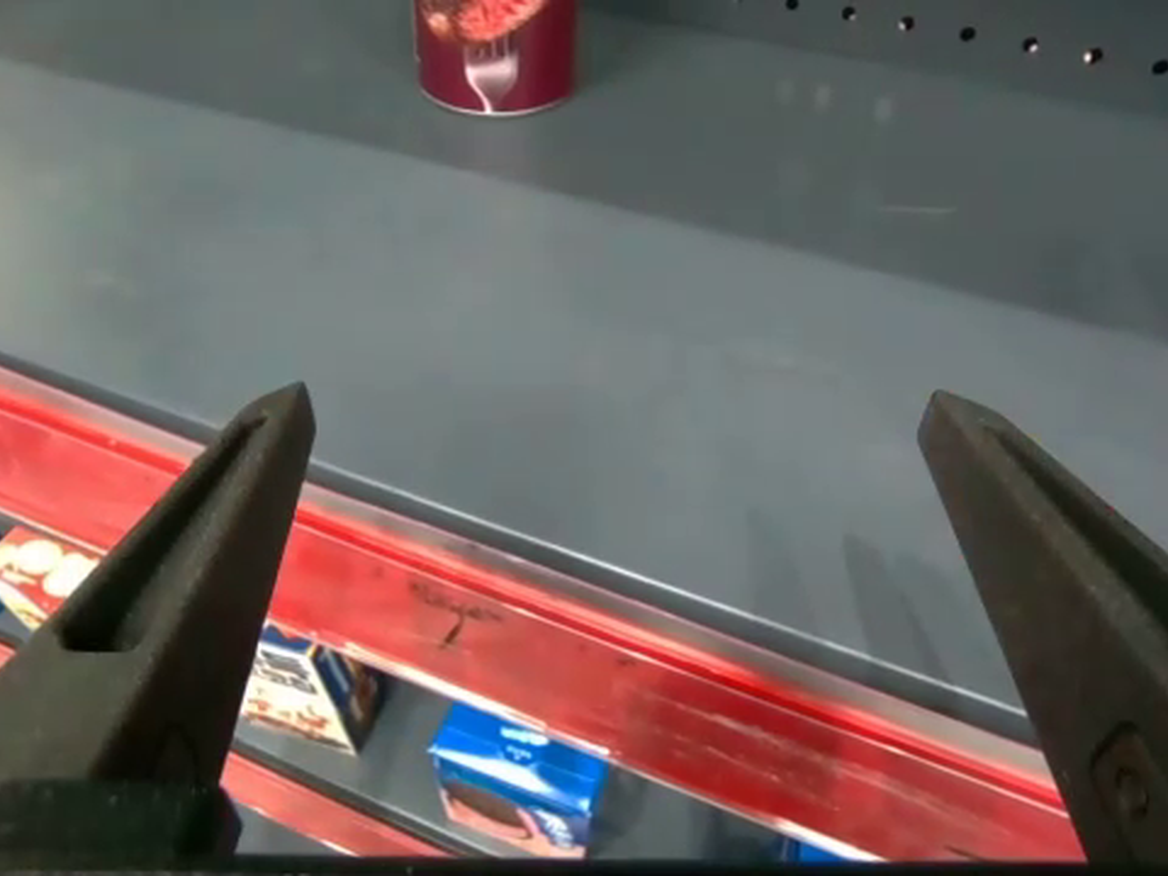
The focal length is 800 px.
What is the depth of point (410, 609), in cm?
19.8
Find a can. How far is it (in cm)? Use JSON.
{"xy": [497, 45], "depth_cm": 28.4}
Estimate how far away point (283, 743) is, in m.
0.530
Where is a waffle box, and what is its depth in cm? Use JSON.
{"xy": [524, 782], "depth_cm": 41.7}
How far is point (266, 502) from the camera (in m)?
0.103
